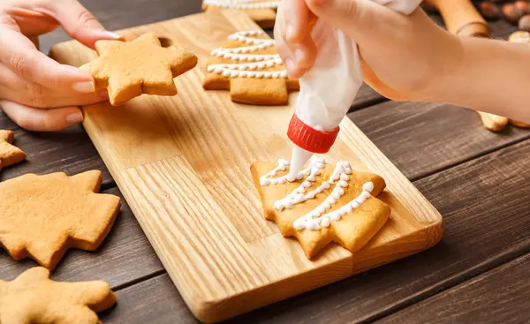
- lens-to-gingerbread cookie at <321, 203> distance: 593 millimeters
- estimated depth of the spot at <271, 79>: 692 millimeters
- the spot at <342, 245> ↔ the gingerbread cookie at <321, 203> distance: 31 millimeters
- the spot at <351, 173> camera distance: 612 millimeters
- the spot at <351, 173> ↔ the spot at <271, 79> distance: 112 millimeters
